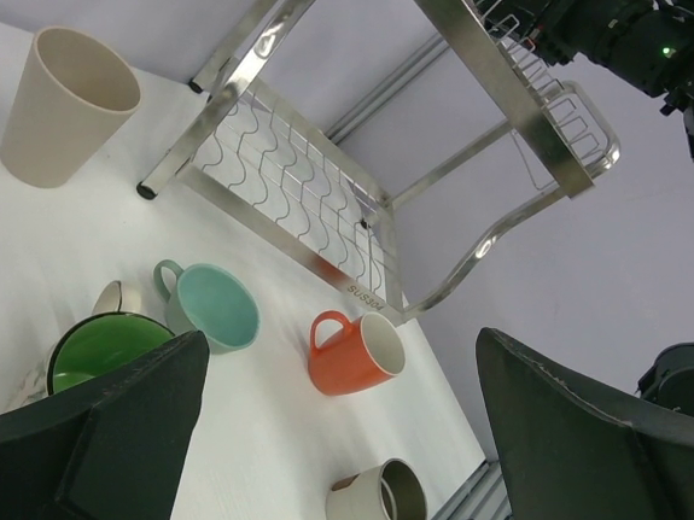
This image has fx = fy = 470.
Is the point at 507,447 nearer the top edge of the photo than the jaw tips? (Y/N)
N.

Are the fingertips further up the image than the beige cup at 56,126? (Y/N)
N.

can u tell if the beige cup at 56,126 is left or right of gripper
Left.

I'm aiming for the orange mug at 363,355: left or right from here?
Right.

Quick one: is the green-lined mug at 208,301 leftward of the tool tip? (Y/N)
Y.

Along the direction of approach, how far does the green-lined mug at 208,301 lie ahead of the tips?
Roughly 22.0cm.

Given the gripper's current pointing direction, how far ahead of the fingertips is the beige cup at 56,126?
Roughly 25.8cm.

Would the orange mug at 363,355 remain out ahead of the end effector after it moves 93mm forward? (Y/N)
Y.

